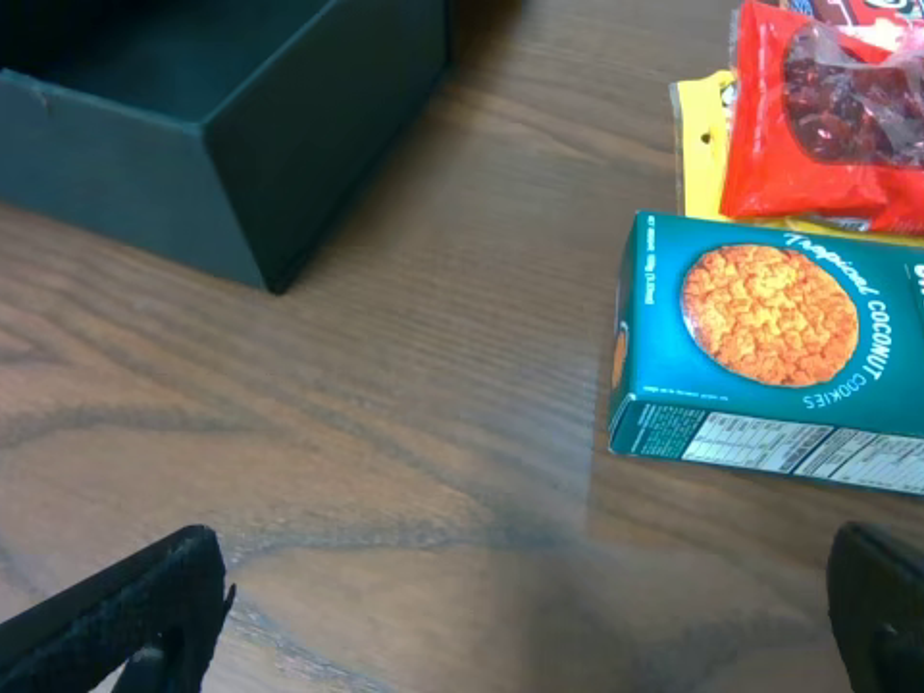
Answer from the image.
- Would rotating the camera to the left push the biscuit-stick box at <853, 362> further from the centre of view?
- Yes.
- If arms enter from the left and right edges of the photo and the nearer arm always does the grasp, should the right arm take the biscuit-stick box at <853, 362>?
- Yes.
